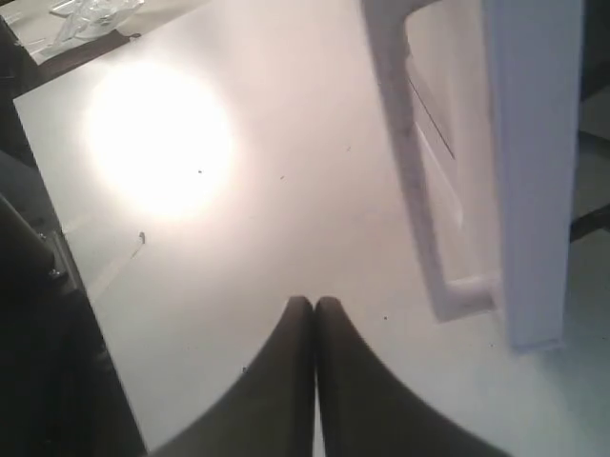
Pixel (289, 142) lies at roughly 0.506m from the camera.
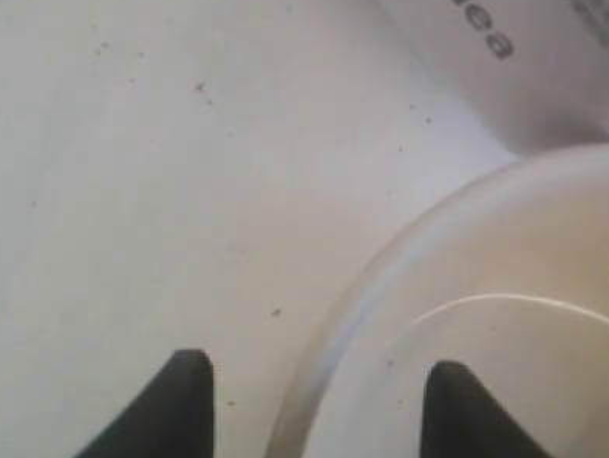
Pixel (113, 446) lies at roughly 0.088m from the camera.
